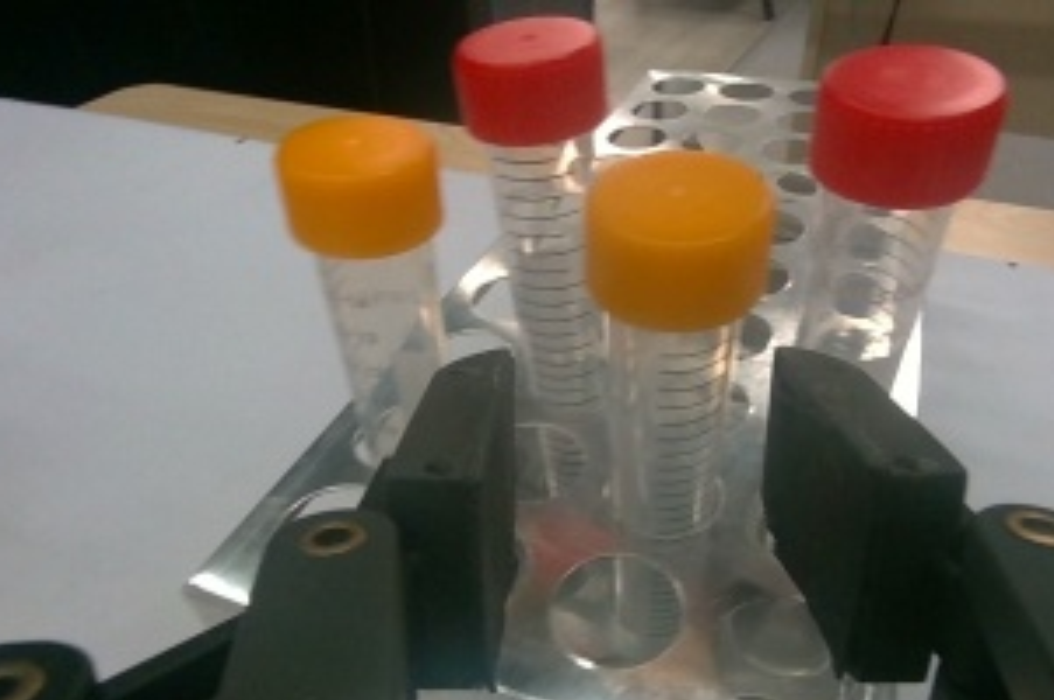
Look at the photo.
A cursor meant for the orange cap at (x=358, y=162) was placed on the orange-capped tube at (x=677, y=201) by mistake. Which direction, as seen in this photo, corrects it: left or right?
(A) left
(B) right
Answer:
(A) left
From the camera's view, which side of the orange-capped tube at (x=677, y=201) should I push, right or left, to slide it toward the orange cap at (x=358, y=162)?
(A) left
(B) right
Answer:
(B) right
